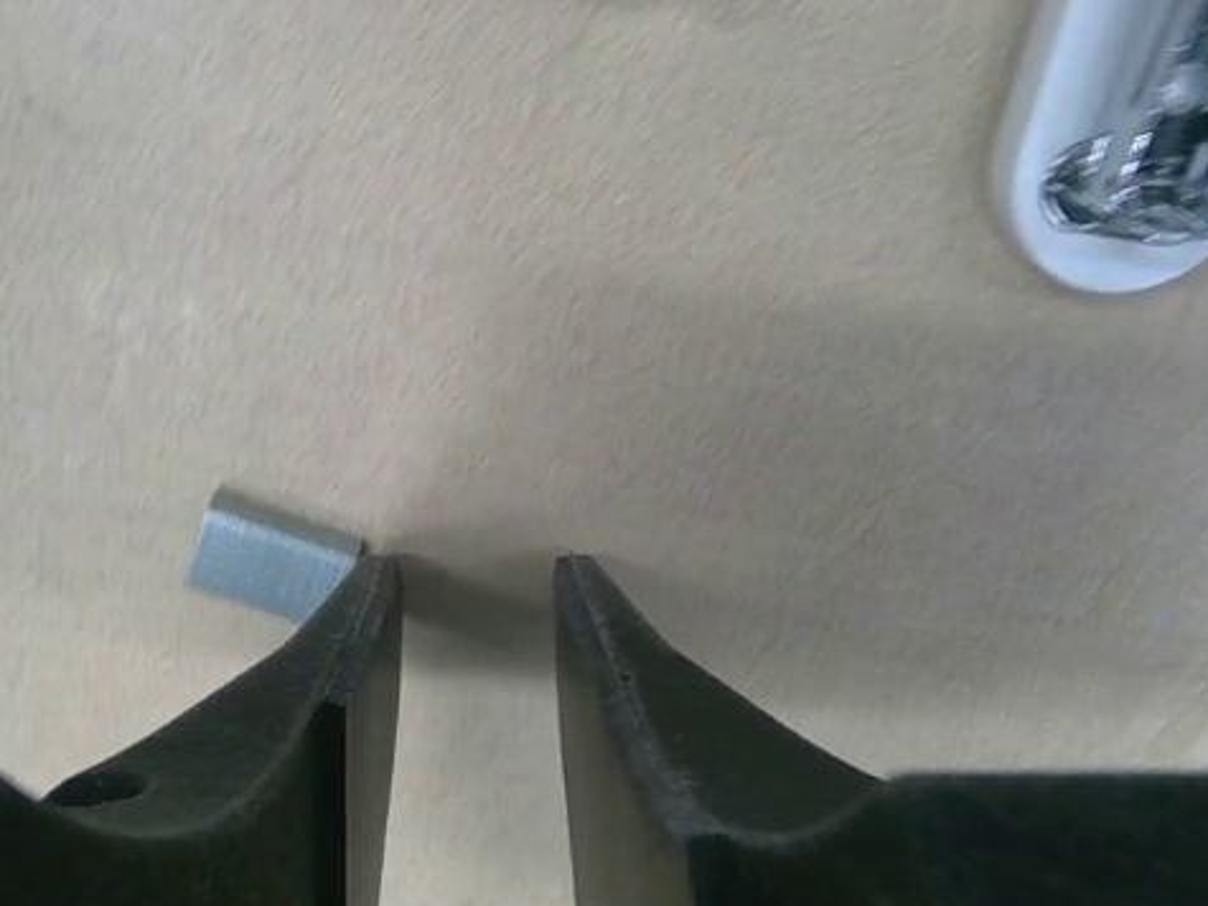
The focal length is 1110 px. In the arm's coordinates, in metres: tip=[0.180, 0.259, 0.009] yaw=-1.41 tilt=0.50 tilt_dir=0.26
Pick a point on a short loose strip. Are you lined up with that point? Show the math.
Short loose strip: at (273, 553)
Going straight down, the gripper lands at: (478, 569)
Error right in the picture ≈ -0.028 m
Error up in the picture ≈ 0.003 m
Picture right, in the arm's axes = (cos(yaw), sin(yaw)) = (cos(-1.41), sin(-1.41)) = (0.160, -0.987)
Picture up, in the arm's axes = (-sin(yaw), cos(yaw)) = (0.987, 0.160)
Move = error right · picture right + error up · picture up = -0.028 · (0.160, -0.987) + 0.003 · (0.987, 0.160) = (-0.002, 0.028) m
Goal = tip + move = (0.180, 0.259) + (-0.002, 0.028) = (0.178, 0.287) m
Length of the move = √((-0.002)² + 0.028²) = 0.028 m
Lined up (within 0.02 m)? 0.028 ≥ 0.02, so no
